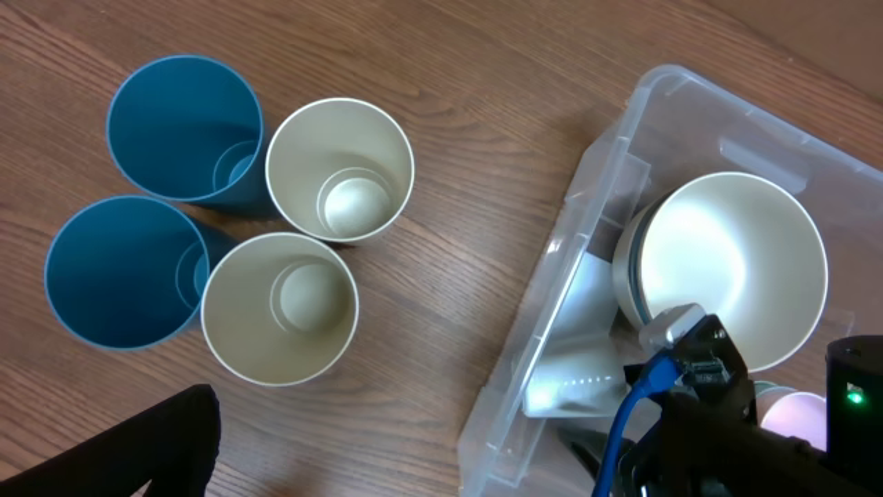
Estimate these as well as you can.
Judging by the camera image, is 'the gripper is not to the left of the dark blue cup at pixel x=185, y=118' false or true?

true

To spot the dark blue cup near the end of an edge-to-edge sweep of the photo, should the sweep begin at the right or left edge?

right

